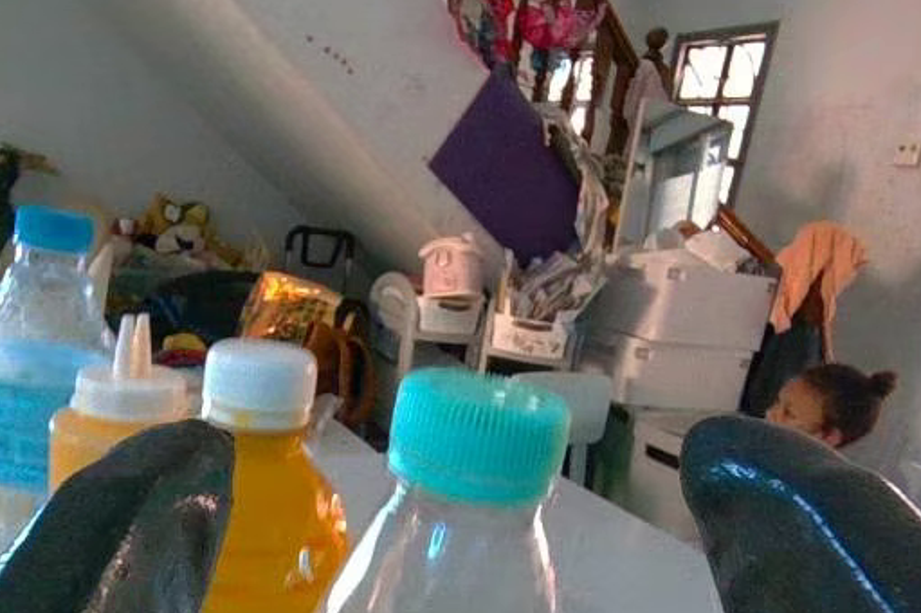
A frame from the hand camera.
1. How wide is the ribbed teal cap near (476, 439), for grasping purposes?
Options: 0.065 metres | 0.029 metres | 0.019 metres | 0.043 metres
0.029 metres
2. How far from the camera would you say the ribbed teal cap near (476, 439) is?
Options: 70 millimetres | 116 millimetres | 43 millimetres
116 millimetres
